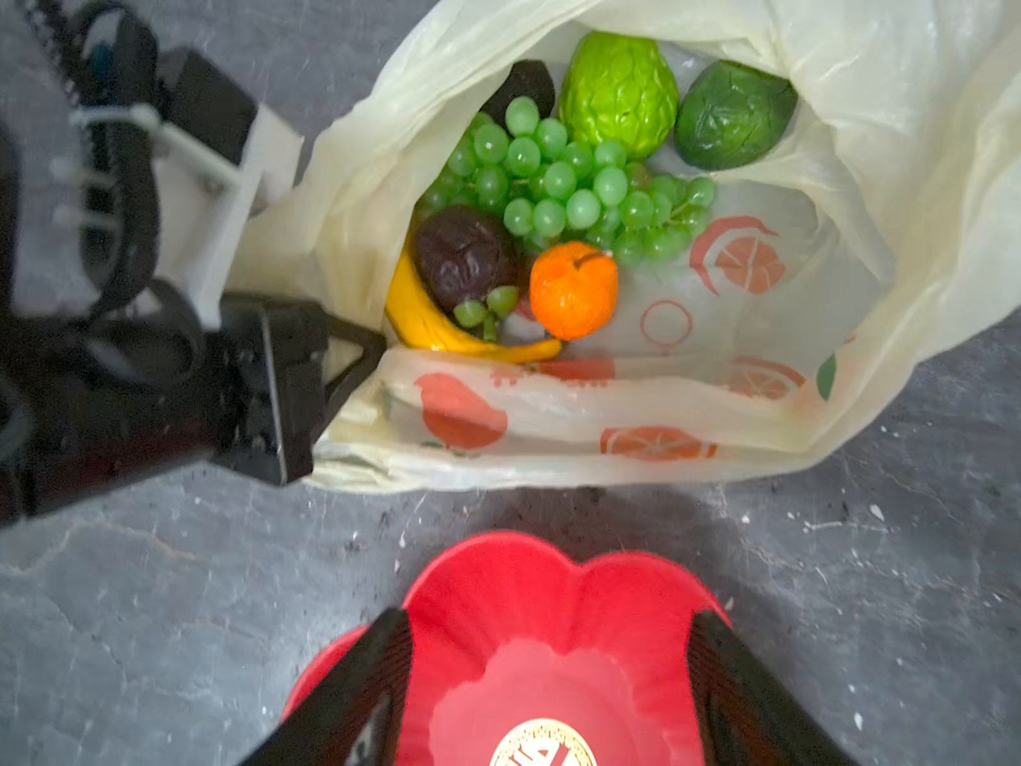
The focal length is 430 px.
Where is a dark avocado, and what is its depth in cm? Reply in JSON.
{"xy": [462, 256], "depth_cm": 24.0}
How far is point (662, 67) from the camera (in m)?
0.251
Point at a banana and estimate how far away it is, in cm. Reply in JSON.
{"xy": [430, 324], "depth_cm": 24.8}
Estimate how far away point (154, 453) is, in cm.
14.7
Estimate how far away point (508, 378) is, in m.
0.222
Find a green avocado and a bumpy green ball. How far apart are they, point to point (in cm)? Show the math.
Green avocado: pixel (735, 112), depth ≈ 25.4 cm
Bumpy green ball: pixel (618, 87), depth ≈ 24.2 cm
Offset in the image plane ≈ 7.1 cm
Depth offset = 25.4 - 24.2 = 1.2 cm
Distance = √(offset in the image plane² + depth offset²) = √(7.1² + 1.2²) = 7.2 cm
